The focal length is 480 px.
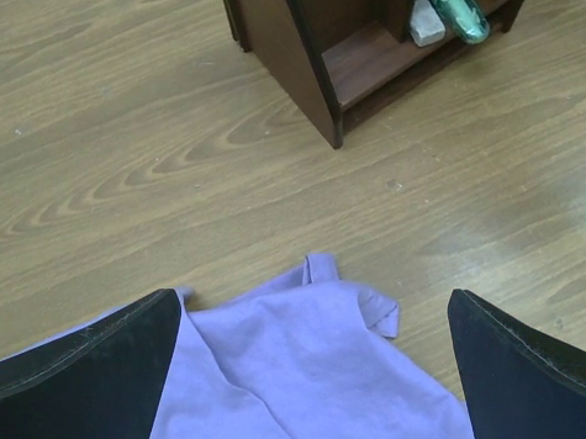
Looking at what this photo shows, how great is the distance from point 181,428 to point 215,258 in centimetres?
11.8

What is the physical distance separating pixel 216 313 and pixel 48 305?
0.140 meters

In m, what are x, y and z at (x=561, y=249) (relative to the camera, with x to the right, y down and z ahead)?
(0.193, 0.021, 0.330)

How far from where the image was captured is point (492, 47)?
394 millimetres

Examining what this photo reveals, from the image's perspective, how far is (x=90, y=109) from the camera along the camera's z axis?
42.0cm

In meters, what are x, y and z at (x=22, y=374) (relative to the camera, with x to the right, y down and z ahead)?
(-0.047, 0.027, 0.087)

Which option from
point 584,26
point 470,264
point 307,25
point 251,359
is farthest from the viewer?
point 584,26

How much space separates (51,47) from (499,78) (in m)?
0.387

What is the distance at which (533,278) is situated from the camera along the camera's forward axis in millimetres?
326

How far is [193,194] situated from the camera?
0.381 meters

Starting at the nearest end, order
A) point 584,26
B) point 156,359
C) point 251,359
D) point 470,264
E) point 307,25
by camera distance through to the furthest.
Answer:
point 156,359
point 307,25
point 251,359
point 470,264
point 584,26

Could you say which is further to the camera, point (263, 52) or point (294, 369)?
point (263, 52)

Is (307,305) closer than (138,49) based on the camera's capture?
Yes

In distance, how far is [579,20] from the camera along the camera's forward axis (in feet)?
1.291

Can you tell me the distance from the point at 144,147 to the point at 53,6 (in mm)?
179

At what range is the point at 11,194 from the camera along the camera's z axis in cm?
40.1

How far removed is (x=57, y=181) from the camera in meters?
0.400

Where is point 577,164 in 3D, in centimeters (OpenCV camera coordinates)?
(21.6, -4.2, 35.0)

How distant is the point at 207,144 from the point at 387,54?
0.155 metres

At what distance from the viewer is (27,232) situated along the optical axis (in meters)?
0.387

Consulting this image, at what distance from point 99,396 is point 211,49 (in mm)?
372

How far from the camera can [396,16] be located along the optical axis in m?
0.334
